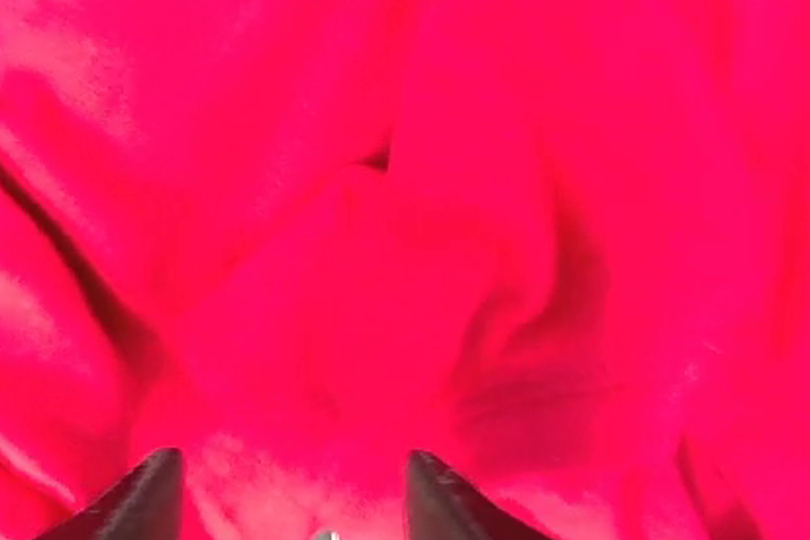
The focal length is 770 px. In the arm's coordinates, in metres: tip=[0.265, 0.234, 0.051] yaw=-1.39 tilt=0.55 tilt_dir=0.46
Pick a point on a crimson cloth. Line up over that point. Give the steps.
Crimson cloth: pixel (306, 185)
Going straight down, the gripper lands at: (304, 435)
Offset right in the image ~ 0.000 m
Offset up in the image ~ 0.051 m
Image right, in the arm's axes = (cos(yaw), sin(yaw)) = (cos(-1.39), sin(-1.39)) = (0.180, -0.984)
Image up, in the arm's axes = (-sin(yaw), cos(yaw)) = (0.984, 0.180)
Move = offset right * image right + offset up * image up = 0.000 * (0.180, -0.984) + 0.051 * (0.984, 0.180) = (0.050, 0.009) m
New position = tip + move = (0.265, 0.234) + (0.050, 0.009) = (0.315, 0.243) m
Length of the move = sqrt(0.050**2 + 0.009**2) = 0.051 m
Lined up already (within 0.02 m)? 0.051 >= 0.02, so no
